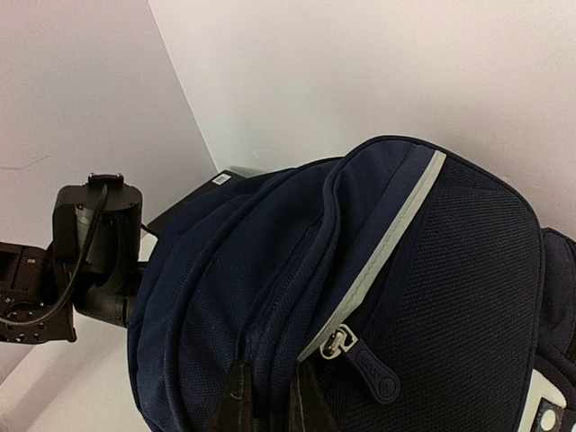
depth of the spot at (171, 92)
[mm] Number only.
606

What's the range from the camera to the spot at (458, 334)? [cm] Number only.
11.1

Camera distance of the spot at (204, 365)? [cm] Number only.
9.1

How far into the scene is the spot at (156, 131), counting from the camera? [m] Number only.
0.604

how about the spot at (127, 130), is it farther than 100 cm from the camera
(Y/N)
N.

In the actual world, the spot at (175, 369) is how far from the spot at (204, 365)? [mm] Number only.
11

